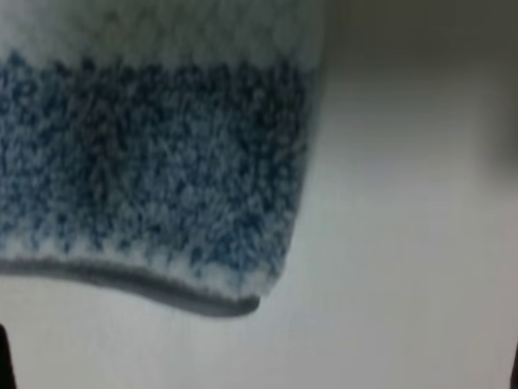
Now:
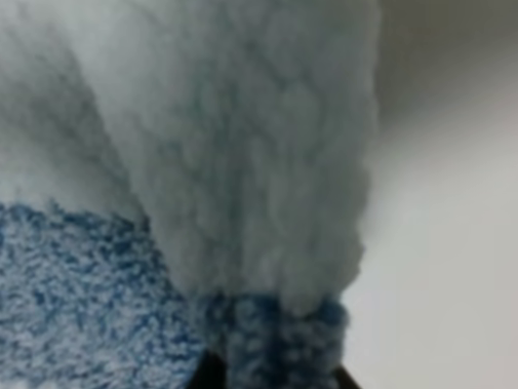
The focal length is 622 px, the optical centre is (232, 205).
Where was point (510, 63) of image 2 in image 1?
out of view
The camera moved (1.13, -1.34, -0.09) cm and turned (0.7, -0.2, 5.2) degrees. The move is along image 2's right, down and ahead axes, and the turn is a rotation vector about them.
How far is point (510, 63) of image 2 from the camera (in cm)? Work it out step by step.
Same point in image 1: out of view, so can't triangulate
Depth by eye ≈ 14.9 cm
